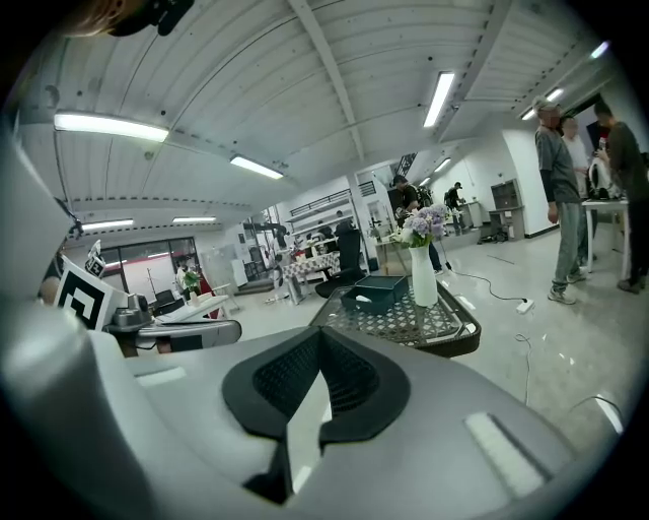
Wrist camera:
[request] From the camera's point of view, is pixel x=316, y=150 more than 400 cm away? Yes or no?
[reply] no
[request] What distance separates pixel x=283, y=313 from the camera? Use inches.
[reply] Estimated at 103.4 in.
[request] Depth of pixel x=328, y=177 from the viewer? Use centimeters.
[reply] It's 396.7 cm away.
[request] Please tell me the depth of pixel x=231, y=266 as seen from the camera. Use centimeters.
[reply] It's about 531.5 cm away.
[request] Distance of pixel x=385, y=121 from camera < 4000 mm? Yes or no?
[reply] yes
